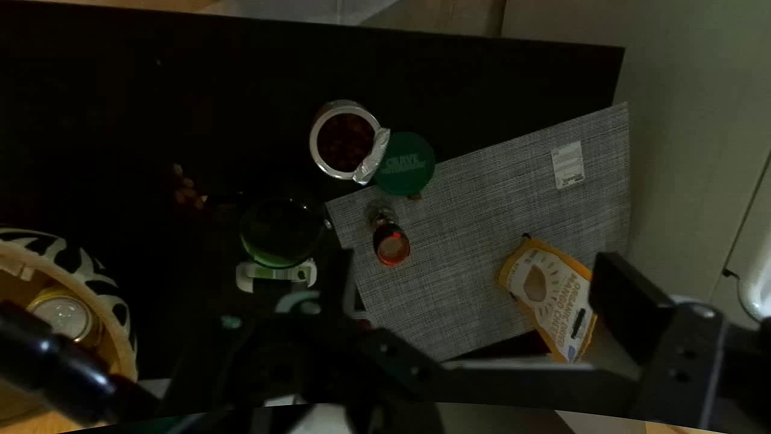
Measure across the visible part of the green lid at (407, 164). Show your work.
Real size ~ 8.5 cm
Edge pixels: (395, 195), (419, 136)
Size in pixels = sqrt((419 - 395)**2 + (195 - 136)**2) = 64 px
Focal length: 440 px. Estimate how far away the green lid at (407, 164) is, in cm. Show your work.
Depth = focal length * real size / size in pixels = 440 * 8.5 / 64 = 58.4 cm
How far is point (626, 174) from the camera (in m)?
0.655
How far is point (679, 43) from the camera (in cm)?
56.7
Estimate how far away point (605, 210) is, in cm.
67.3
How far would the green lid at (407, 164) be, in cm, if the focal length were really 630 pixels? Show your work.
Depth = focal length * real size / size in pixels = 630 * 8.5 / 64 = 83.7 cm
